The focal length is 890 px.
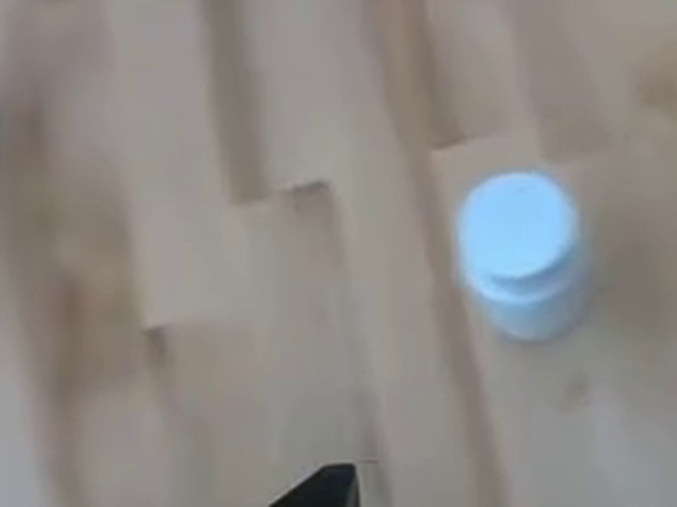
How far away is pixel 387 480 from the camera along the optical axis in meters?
0.328

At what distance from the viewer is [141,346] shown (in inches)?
14.83

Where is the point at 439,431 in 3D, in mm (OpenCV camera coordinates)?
(39, 67, 328)

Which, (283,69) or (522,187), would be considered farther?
(283,69)

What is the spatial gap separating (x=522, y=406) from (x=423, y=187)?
9.9 centimetres

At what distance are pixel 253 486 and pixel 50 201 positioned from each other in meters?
0.162

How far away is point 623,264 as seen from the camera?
1.082ft

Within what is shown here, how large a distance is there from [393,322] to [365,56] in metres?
0.119

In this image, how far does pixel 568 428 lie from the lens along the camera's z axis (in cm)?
31.5

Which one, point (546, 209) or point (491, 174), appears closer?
point (546, 209)

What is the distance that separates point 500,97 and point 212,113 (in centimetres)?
12.6

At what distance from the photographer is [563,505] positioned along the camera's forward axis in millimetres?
306

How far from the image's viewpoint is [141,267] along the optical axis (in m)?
0.389

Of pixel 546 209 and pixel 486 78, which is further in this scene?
pixel 486 78

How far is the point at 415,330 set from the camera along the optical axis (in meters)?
0.345

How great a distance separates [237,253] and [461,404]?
11.5 centimetres

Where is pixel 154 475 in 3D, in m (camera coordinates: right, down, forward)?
(-0.072, 0.088, 0.356)

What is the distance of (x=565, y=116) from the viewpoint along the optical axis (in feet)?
1.171

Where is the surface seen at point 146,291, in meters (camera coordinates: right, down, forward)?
(-0.079, 0.017, 0.384)

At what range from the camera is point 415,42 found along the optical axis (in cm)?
38.8

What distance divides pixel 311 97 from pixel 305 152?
0.026 m
